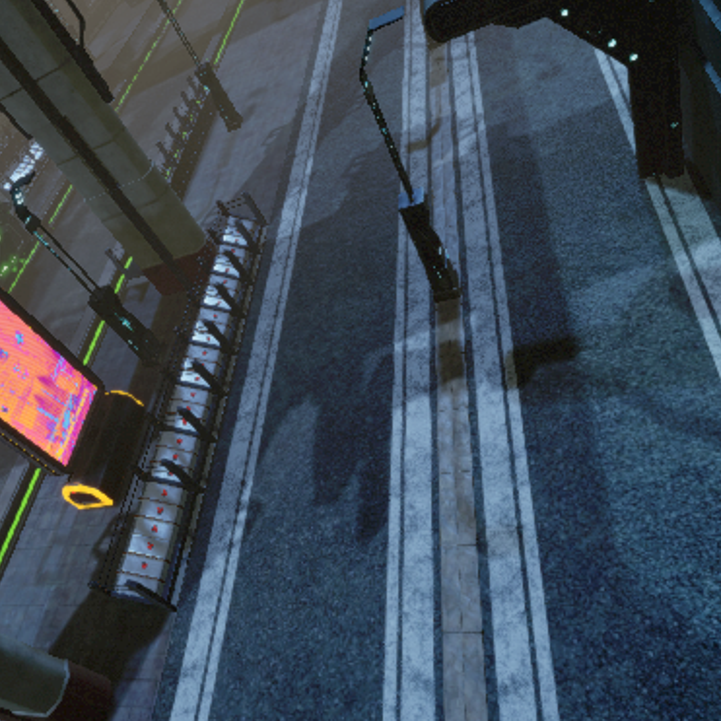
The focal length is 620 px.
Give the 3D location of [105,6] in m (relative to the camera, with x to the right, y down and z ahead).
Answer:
(-21.30, -29.54, 48.41)

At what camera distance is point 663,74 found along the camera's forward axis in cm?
1140

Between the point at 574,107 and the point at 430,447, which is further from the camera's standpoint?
the point at 574,107

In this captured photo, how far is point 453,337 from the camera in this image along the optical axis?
12.5m

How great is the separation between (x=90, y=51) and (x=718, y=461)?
138 ft

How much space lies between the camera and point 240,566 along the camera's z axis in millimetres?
10957

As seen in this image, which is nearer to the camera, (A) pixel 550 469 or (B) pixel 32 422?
(A) pixel 550 469

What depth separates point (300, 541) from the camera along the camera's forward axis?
10853 millimetres

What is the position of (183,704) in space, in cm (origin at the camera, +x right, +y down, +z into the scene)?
(-287, 548, 975)

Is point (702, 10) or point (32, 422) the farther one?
point (32, 422)

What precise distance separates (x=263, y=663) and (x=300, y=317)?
7493mm

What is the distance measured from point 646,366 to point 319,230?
8768 mm

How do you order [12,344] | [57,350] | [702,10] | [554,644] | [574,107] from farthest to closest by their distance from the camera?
[12,344] > [574,107] > [57,350] > [702,10] > [554,644]

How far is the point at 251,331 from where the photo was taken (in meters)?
14.9

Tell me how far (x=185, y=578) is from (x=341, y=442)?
12.5ft

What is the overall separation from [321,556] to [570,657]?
390 cm

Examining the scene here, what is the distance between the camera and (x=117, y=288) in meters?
20.5

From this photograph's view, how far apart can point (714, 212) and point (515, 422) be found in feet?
17.5

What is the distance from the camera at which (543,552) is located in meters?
9.41

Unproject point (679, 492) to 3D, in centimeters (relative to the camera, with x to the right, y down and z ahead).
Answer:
(423, 179, 932)

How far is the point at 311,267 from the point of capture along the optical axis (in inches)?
613

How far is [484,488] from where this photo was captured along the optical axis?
10.3 m

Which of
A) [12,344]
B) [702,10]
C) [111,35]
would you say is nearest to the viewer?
[702,10]
